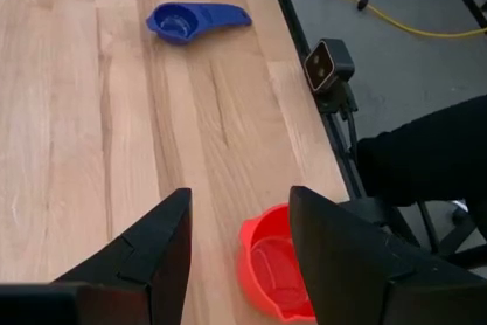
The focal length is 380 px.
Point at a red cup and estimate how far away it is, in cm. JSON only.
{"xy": [269, 272], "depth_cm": 31.7}
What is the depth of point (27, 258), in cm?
29.1
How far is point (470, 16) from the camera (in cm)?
201.4
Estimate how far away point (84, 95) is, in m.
0.372
